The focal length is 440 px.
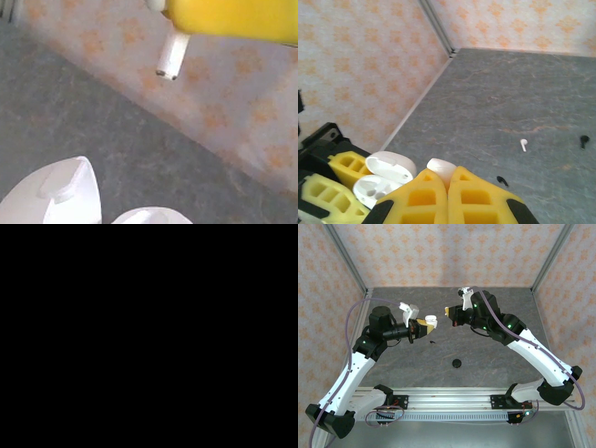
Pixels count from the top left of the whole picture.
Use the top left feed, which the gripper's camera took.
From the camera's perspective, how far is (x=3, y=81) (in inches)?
28.71

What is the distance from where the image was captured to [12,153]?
0.60 metres

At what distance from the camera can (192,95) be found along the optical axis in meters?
0.84

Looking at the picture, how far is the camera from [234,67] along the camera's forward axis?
30.99 inches

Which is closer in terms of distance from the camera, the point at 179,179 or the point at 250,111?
the point at 179,179

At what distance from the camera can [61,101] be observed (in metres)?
0.75

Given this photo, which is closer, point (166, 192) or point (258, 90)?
point (166, 192)

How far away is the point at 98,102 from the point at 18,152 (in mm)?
215

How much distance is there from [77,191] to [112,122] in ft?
2.21

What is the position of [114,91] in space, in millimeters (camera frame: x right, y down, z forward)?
(-65, -37, 838)

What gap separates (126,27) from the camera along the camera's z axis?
2.783ft

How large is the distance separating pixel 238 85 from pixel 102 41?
281 mm

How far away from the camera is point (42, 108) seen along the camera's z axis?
711 millimetres

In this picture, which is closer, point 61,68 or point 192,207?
point 192,207

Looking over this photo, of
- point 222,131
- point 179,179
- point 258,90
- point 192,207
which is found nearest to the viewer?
point 192,207

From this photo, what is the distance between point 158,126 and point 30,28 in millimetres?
363

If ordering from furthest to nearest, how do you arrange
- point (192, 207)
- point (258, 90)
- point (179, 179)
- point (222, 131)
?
point (222, 131), point (258, 90), point (179, 179), point (192, 207)

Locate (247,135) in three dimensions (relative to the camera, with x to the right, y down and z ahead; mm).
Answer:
(184, 46, 820)

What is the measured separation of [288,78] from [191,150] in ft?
0.67

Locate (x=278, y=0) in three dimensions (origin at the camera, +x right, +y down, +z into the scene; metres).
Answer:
(0.032, -0.028, 0.114)

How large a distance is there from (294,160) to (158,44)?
0.33m

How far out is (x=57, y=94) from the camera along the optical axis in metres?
0.76

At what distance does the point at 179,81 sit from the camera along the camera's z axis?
0.84m
